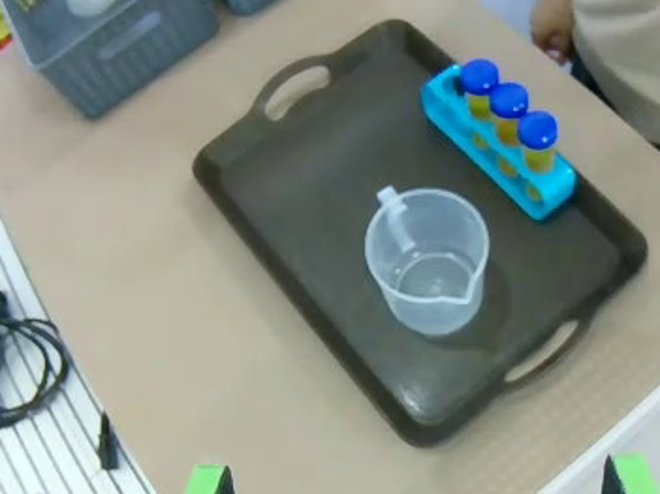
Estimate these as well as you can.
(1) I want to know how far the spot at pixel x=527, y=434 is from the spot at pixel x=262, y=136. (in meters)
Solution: 0.411m
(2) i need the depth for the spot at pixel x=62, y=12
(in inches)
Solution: 35.2in
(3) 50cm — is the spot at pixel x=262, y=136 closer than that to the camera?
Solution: no
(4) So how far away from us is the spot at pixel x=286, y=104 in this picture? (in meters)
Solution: 0.746m
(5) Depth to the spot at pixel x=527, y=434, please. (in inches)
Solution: 22.0in
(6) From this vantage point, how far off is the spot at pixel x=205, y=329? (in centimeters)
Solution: 66.1cm
